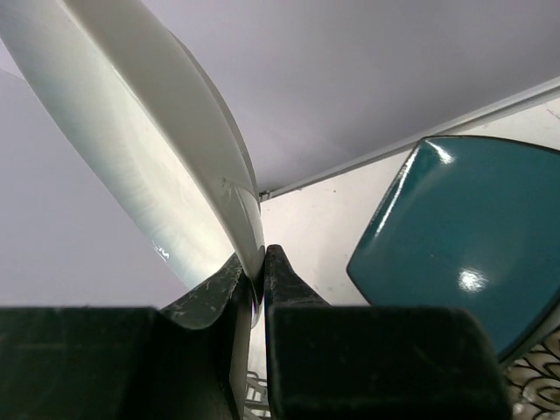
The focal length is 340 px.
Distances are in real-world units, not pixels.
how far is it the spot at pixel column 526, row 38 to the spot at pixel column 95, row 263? The distance is about 64.3 cm.
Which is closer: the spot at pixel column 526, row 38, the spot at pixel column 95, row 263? I'd say the spot at pixel column 526, row 38.
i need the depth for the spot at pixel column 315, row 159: About 57.3 cm.
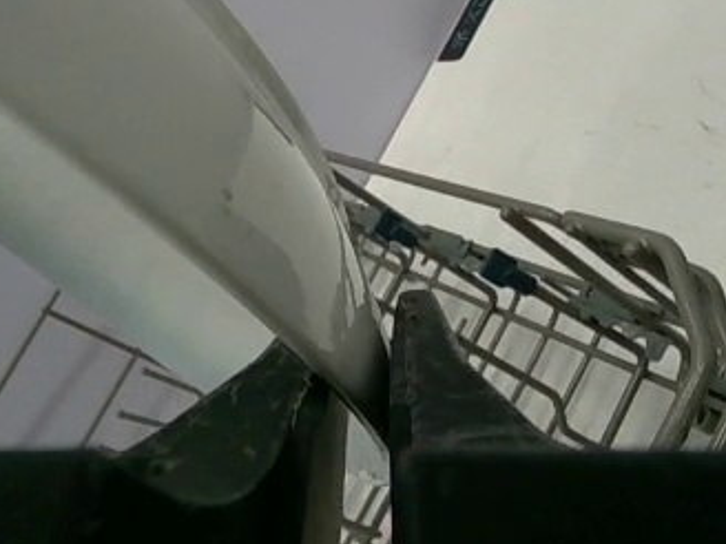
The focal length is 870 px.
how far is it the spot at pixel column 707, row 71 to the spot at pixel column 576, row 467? The distance is about 46.8 cm.
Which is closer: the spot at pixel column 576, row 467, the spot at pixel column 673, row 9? I'd say the spot at pixel column 576, row 467.
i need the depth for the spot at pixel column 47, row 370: About 59.3 cm.
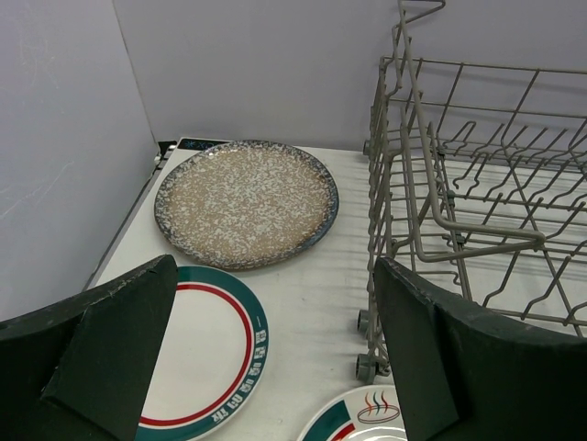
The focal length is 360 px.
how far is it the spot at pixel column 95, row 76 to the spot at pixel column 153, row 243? The distance is about 24.2 cm.
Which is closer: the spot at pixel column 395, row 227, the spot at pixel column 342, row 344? I'd say the spot at pixel column 342, row 344.
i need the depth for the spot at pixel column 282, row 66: About 57.1 cm.
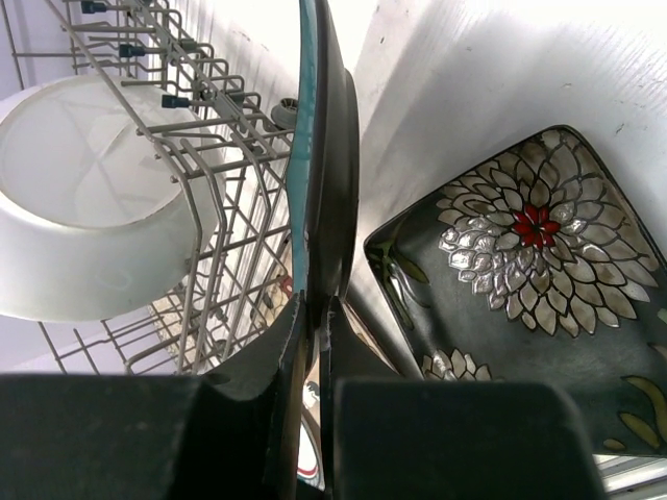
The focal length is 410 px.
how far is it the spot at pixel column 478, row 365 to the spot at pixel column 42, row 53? The distance is about 65.4 cm.
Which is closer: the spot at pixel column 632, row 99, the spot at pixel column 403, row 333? I'd say the spot at pixel column 632, row 99.
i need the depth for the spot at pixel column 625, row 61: About 20.2 cm.
